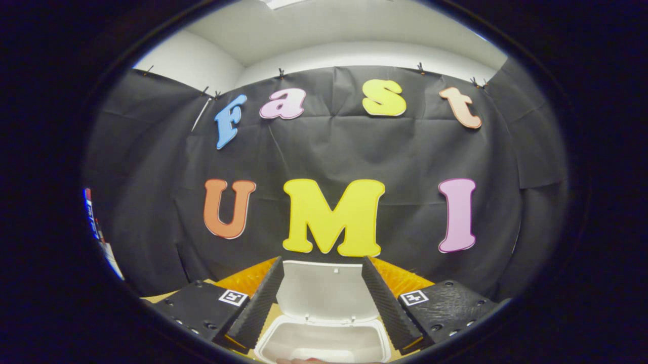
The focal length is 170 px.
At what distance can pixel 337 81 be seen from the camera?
0.624m

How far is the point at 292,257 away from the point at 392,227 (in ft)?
1.259

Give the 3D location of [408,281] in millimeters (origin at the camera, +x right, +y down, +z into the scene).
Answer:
(60, 78, 87)

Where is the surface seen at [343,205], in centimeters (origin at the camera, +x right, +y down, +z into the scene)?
(5.8, 6.8, 54.1)

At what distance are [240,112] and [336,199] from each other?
741 mm

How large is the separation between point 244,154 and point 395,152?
0.630 metres

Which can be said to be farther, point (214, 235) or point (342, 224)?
point (214, 235)

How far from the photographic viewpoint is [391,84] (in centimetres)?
56.4

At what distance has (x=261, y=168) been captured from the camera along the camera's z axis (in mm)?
626

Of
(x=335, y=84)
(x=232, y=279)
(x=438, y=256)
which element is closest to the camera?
(x=232, y=279)

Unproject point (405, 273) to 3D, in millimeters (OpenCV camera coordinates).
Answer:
(63, 79, 102)

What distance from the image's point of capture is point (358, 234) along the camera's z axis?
0.519 m

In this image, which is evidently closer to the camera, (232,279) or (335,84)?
(232,279)

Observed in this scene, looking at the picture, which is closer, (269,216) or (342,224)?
(342,224)

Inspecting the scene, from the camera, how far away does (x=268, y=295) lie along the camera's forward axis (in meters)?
0.088

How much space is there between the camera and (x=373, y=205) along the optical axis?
1.711 ft

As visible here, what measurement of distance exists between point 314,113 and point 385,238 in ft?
2.043

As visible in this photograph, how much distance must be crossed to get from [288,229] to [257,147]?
0.417 meters

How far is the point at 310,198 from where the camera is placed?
22.30 inches

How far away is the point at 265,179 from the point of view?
24.20 inches

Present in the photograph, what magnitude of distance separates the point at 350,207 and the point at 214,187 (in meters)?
0.636

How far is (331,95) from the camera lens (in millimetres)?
622

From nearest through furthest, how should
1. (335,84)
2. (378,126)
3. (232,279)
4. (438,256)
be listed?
(232,279) < (438,256) < (378,126) < (335,84)
